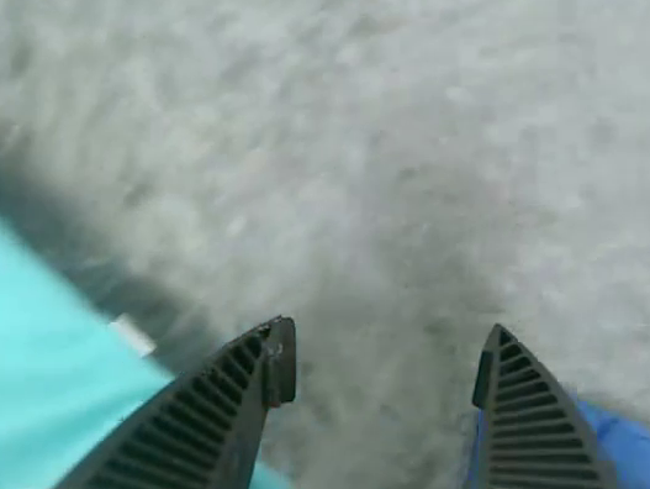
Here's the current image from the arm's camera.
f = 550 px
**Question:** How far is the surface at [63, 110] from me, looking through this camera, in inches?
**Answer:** 6.5 in

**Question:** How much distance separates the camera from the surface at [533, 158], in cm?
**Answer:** 22.8 cm

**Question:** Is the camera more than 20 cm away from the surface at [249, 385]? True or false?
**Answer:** false

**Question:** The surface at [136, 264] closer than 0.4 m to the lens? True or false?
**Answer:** true

